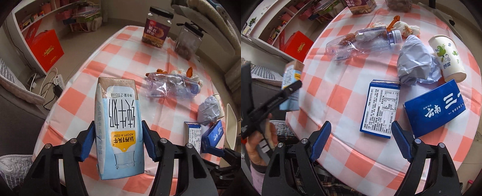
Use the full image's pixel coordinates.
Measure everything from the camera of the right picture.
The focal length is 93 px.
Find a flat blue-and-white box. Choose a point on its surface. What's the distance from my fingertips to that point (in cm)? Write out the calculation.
Where the fingertips would meet: at (362, 124), depth ≈ 12.9 cm
Flat blue-and-white box: at (380, 108), depth ≈ 15.6 cm
Ahead = object depth - fingertip depth = 15.6 - 12.9 = 2.7 cm
Right of the fingertips ≈ 3.1 cm
Down from the fingertips ≈ -1.9 cm
Straight-line distance = sqrt(ahead^2 + right^2 + down^2) = sqrt(2.7^2 + 3.1^2 + (-1.9)^2) = 4.5 cm
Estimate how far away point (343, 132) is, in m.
0.193
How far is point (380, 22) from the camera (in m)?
0.180
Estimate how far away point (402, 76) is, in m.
0.131
